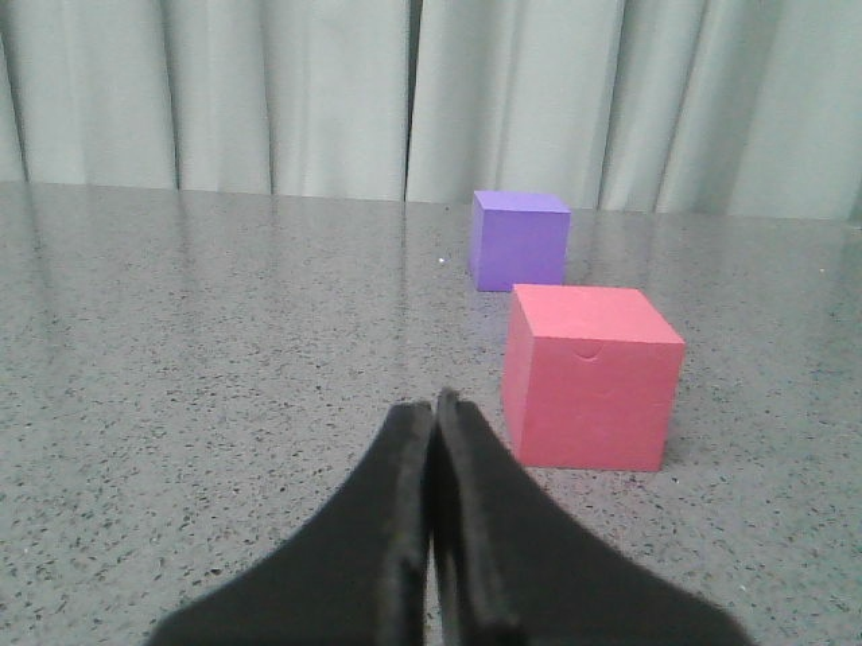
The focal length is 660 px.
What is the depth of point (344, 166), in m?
0.708
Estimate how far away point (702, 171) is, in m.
0.723
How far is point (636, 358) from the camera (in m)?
0.256
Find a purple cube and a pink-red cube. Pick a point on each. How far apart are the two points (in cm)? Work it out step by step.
Purple cube: pixel (519, 238), depth ≈ 45.6 cm
Pink-red cube: pixel (594, 355), depth ≈ 25.6 cm
Difference in the image plane ≈ 6.2 cm
Depth difference = 45.6 − 25.6 = 20.0 cm
Straight-line distance = √(difference in the image plane² + depth difference²) = √(6.2² + 20.0²) = 20.9 cm
